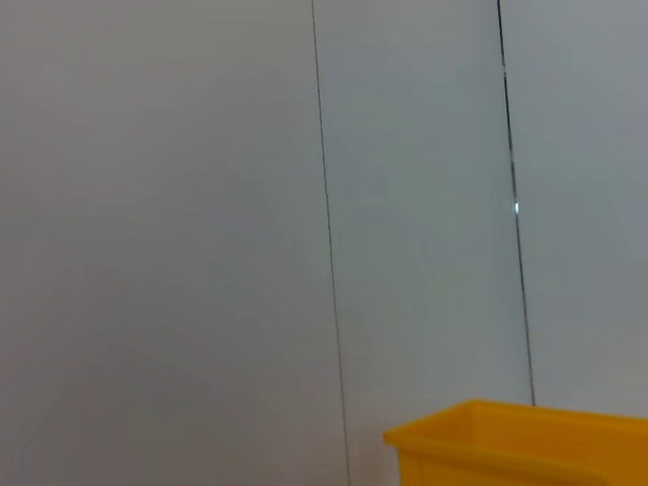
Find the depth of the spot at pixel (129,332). I'd say 17.6 in.
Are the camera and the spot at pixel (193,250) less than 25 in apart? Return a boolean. true
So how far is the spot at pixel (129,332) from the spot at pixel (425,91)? About 18.8 in, straight-line.
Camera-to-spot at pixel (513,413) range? Estimated at 22.5 in.
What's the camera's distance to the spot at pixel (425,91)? It's about 29.7 in away.
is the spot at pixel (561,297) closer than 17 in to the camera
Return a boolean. false
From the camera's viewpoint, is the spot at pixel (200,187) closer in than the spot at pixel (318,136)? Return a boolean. true
